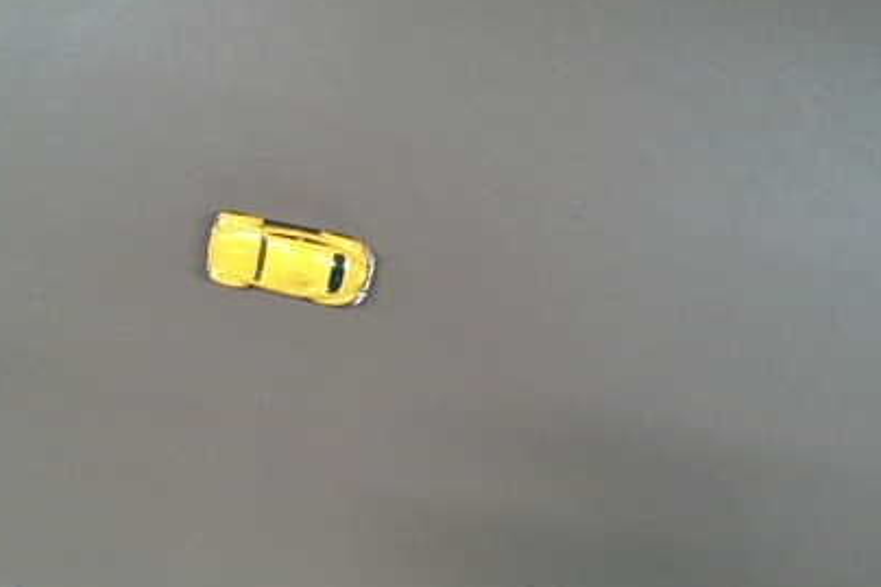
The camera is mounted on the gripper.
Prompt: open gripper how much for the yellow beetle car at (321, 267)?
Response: 43 millimeters

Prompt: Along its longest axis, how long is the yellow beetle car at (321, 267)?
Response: 108 millimeters

